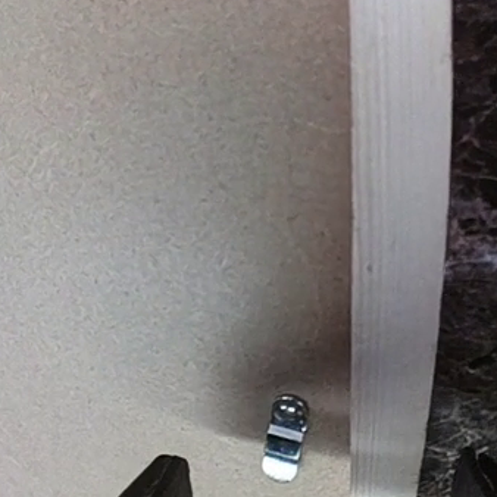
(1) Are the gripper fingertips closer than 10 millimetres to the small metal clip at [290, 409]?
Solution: no
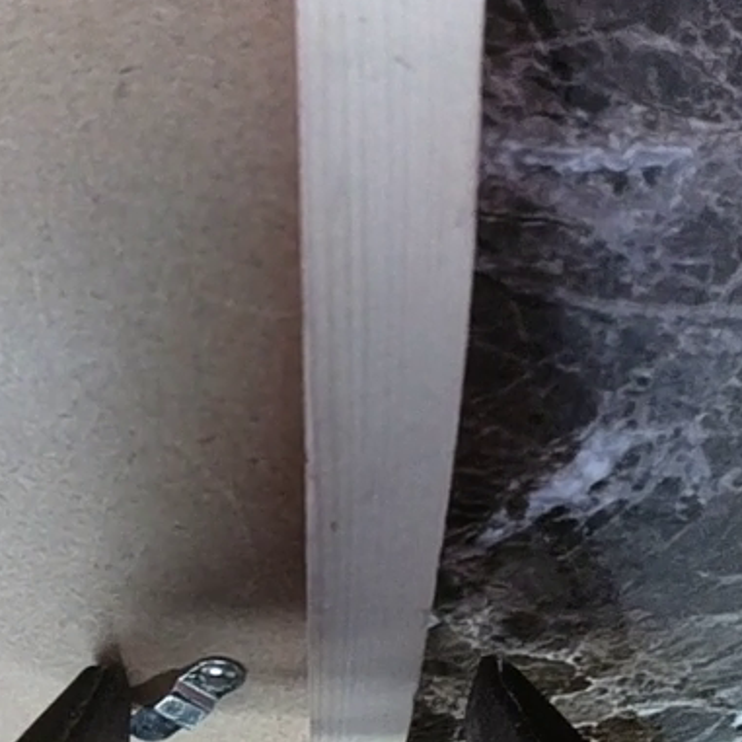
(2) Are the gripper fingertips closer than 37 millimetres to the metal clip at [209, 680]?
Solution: yes
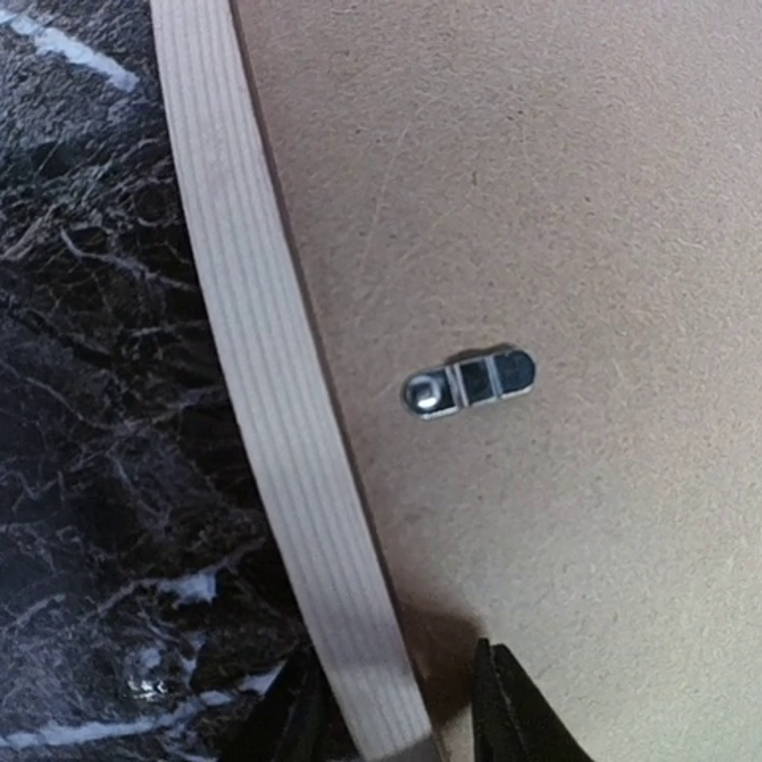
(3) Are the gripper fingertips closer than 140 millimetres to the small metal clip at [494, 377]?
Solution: yes
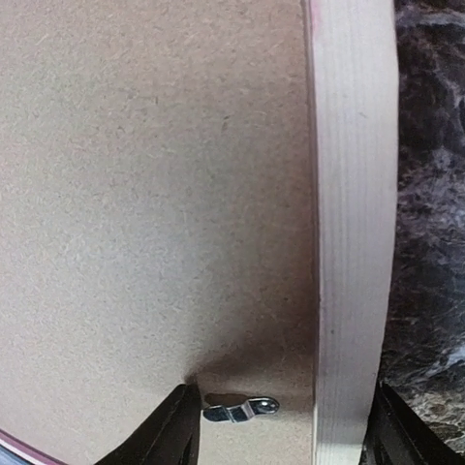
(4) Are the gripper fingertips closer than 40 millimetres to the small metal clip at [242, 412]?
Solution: yes
